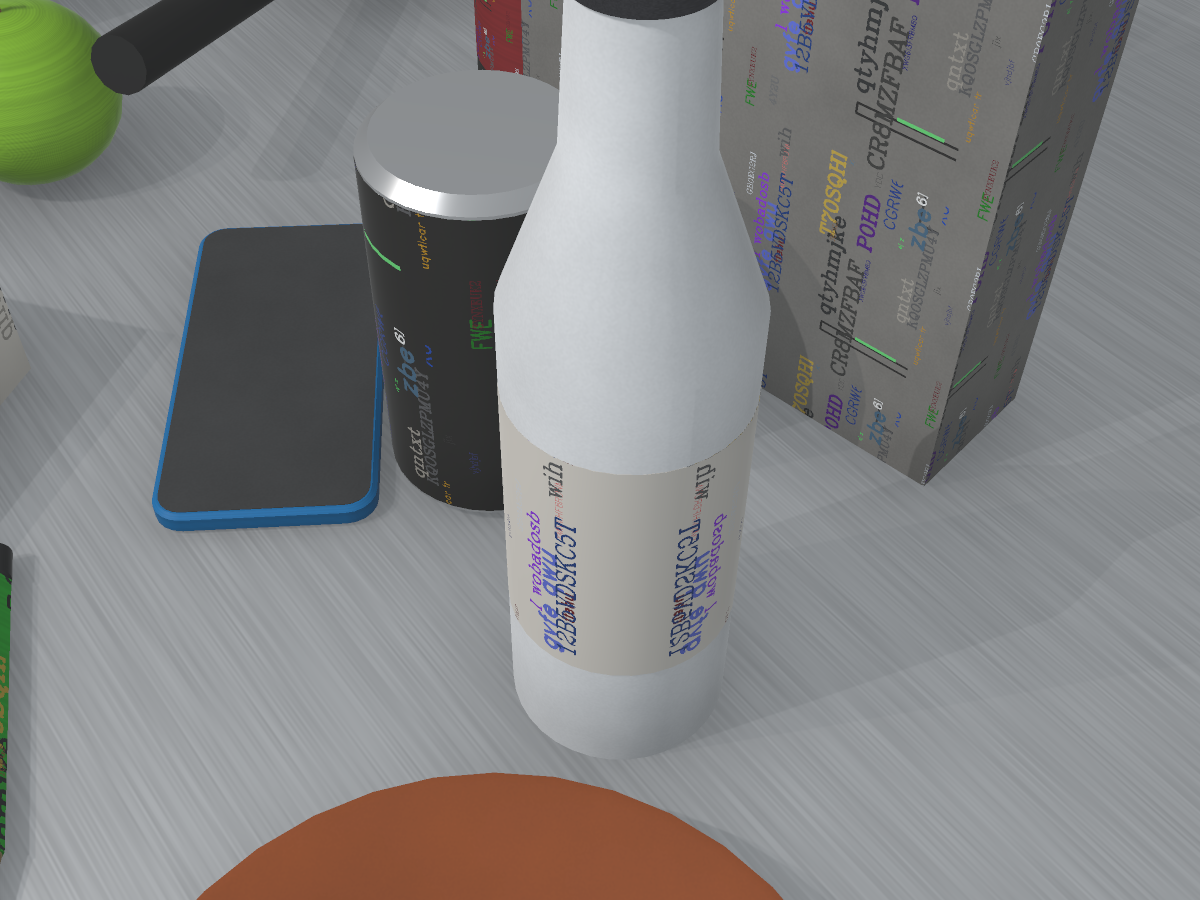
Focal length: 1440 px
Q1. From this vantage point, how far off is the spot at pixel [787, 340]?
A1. 0.467 meters

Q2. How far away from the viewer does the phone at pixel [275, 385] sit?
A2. 0.478 meters

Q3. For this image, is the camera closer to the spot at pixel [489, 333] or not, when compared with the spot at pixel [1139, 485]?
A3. yes

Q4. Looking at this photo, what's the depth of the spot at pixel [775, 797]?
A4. 0.384 meters

